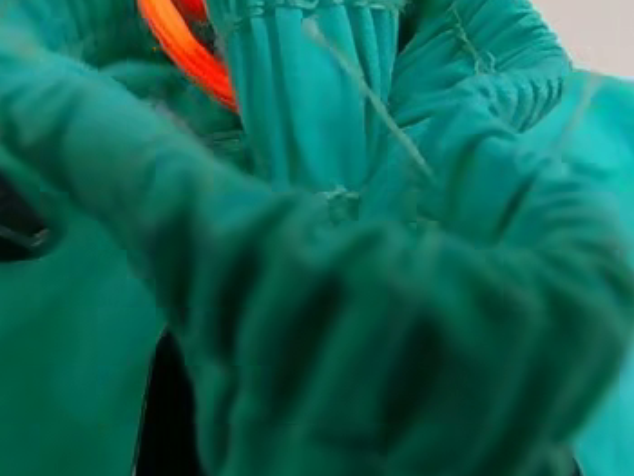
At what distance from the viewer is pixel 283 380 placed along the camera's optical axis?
0.068 metres

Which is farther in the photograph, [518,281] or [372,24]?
[372,24]

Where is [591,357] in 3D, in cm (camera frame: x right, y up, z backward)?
(2.5, -1.1, -6.6)

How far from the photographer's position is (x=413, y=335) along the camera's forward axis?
6.6 cm

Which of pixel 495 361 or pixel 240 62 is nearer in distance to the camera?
pixel 495 361

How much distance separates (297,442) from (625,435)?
0.093 m

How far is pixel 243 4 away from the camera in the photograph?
3.62 inches

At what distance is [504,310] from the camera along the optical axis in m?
0.066

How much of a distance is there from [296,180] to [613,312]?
0.124 feet

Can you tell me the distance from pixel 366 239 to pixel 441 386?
1.5cm

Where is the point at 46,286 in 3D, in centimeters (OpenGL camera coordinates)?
(-5.6, -1.0, -14.5)

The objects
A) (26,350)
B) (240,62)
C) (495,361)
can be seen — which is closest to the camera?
(495,361)

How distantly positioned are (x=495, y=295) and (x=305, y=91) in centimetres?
3.7

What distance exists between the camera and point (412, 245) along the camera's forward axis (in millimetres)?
70

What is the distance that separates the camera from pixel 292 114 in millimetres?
89

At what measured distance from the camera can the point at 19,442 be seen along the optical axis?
0.126 meters

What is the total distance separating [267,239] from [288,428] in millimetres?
18

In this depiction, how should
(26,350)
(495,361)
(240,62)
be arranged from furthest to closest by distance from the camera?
(26,350) > (240,62) > (495,361)

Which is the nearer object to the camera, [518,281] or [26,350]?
[518,281]

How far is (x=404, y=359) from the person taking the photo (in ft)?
0.215

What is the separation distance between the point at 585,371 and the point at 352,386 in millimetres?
21

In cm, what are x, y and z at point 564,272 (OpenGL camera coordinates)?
(2.4, -0.3, -7.0)

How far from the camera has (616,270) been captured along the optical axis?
72 millimetres
